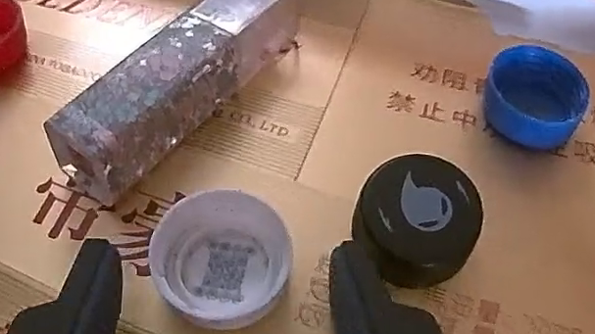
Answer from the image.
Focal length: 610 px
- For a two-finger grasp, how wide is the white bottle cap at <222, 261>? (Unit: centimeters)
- Approximately 3.0 cm
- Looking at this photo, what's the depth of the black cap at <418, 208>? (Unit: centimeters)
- Approximately 12.7 cm
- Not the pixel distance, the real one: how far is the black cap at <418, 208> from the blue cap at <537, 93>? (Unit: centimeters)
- Approximately 5.9 cm
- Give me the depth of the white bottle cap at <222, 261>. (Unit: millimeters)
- Approximately 130 mm
